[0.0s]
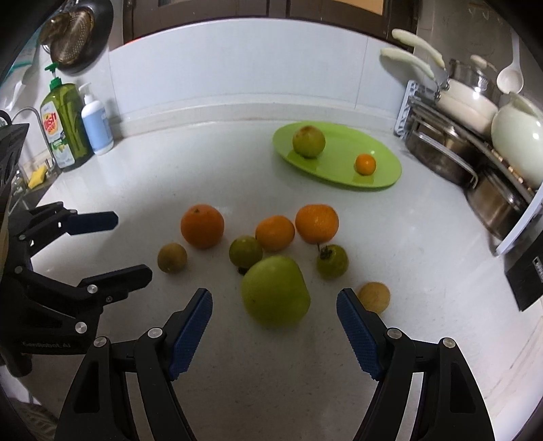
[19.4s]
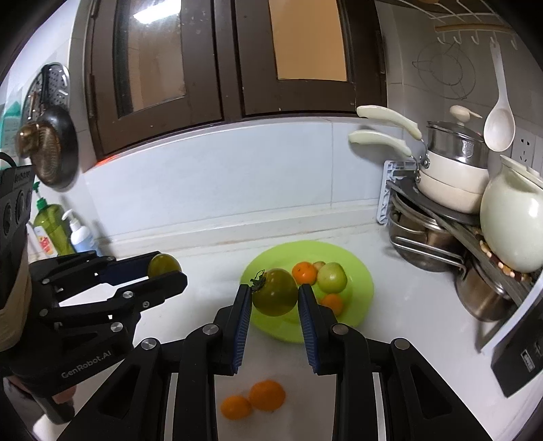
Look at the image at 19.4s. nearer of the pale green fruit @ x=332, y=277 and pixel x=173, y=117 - the pale green fruit @ x=332, y=277
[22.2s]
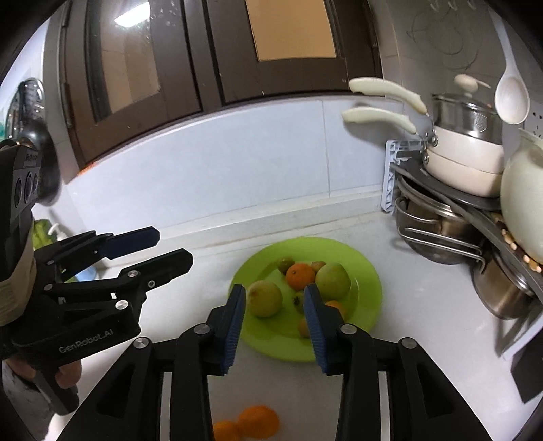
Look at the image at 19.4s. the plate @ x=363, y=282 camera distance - 315 millimeters
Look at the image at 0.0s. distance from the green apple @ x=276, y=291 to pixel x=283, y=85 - 434 millimeters
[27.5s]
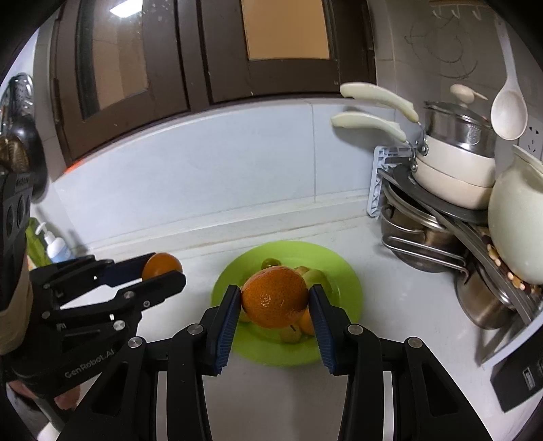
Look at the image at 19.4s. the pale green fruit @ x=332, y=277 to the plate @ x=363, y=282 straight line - 65 millimeters
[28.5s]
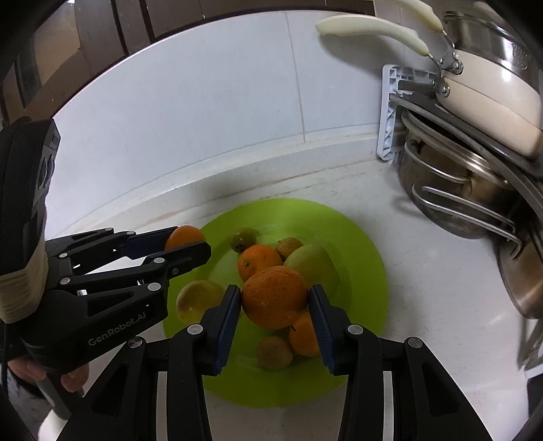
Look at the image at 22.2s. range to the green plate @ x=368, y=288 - 262 millimeters
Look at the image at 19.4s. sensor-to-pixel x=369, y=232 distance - 457 millimeters
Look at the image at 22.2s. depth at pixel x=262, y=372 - 208 millimeters
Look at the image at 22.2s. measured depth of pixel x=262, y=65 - 303 millimeters
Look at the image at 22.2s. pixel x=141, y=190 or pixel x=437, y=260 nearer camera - pixel x=437, y=260
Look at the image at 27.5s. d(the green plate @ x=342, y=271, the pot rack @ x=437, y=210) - 175 millimeters
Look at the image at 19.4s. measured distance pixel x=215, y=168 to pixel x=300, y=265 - 246 millimeters
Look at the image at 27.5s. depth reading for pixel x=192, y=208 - 380 millimeters
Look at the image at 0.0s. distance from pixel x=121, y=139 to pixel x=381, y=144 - 594 millimeters
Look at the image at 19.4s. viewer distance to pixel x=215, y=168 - 387 millimeters
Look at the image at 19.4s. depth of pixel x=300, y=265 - 329 millimeters
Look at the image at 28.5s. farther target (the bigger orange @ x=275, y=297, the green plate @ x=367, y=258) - the green plate
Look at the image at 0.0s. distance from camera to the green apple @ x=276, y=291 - 122 millimeters
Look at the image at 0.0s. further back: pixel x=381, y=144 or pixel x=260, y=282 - pixel x=381, y=144
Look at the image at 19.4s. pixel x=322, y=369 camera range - 65 millimeters
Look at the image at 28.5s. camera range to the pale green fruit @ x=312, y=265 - 154 millimeters
